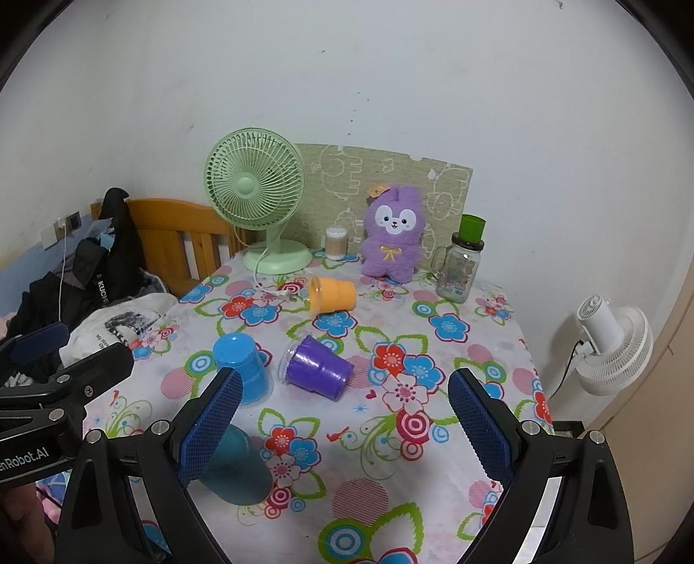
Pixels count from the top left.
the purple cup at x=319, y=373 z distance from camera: 30.8cm
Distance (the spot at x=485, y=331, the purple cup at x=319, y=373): 35.8cm
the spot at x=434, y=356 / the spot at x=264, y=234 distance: 58.2cm
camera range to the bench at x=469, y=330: 48.2cm
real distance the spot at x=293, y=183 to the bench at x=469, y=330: 44.3cm
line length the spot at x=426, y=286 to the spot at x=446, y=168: 29.2cm
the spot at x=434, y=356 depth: 41.7cm
